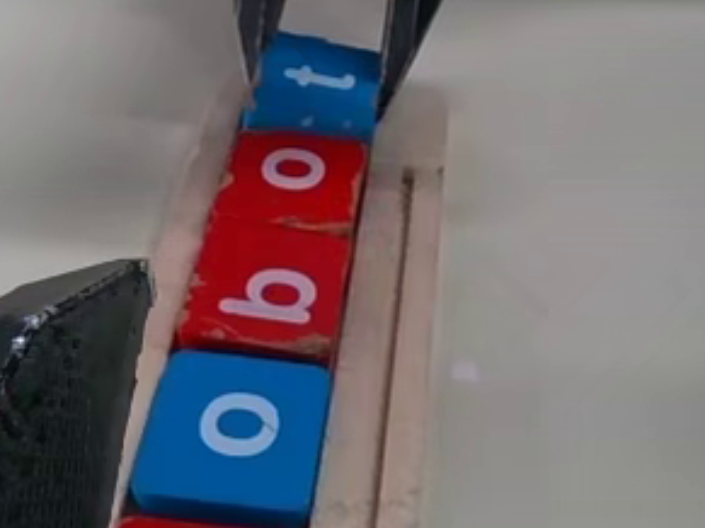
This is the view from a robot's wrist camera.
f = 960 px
Would a 2 centimetres slot accommodate the blue block @ <228, 454> widthwise? Format: JSON
=> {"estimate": false}
Distance of the blue block @ <228, 454> from the lens in centimeters? Format: JSON
=> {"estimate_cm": 17.0}
